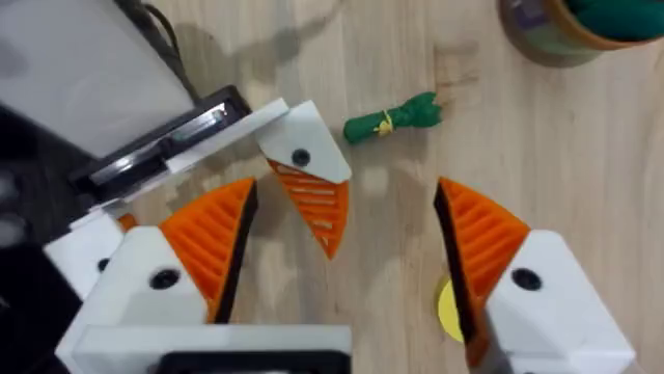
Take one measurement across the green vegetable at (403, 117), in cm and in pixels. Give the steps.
Real size ≈ 9.9 cm
Edges: (345, 137), (439, 105)
Size in the image = √((439 - 345)² + (137 - 105)²) = 99 px
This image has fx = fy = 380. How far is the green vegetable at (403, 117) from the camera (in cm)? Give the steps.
Distance = focal length × real size / size in the image = 380 × 9.9 / 99 = 38.0 cm
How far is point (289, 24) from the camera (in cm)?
37.9
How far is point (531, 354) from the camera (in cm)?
9.8
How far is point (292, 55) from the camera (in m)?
0.38
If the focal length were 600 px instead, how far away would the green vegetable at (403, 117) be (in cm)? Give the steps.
Distance = focal length × real size / size in the image = 600 × 9.9 / 99 = 60.0 cm
